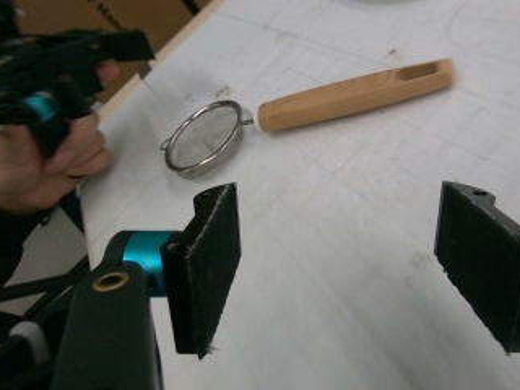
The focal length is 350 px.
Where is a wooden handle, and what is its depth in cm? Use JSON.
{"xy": [356, 95], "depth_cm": 20.4}
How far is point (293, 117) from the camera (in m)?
0.224
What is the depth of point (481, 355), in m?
0.121
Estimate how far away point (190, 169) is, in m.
0.256
